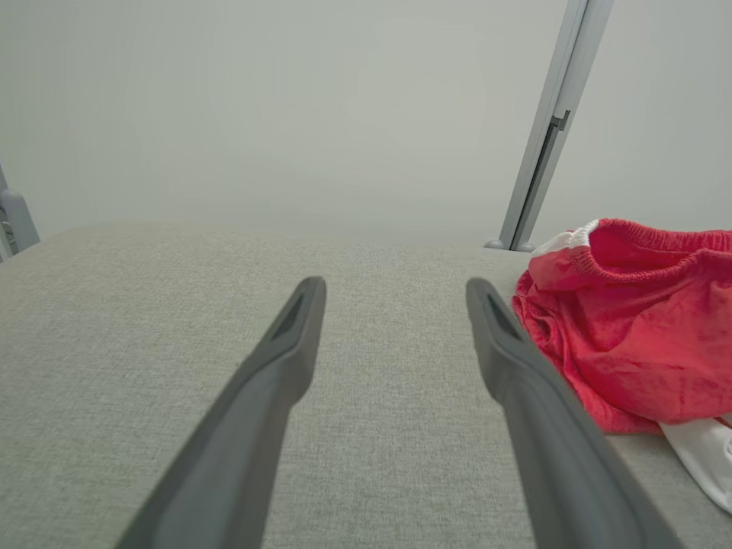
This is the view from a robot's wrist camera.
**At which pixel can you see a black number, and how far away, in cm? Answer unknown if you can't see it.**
unknown

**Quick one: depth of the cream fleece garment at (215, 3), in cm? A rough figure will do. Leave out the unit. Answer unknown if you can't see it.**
unknown

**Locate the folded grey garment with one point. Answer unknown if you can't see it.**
unknown

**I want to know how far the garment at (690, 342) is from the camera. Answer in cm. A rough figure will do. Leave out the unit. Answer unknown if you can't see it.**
20

